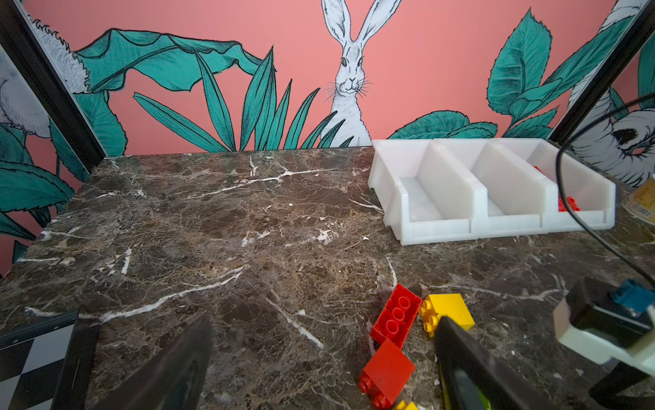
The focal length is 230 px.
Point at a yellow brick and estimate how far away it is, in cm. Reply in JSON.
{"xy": [440, 305], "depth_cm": 25.4}
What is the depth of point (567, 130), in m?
0.66
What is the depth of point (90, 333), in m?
0.23
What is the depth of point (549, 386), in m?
0.23
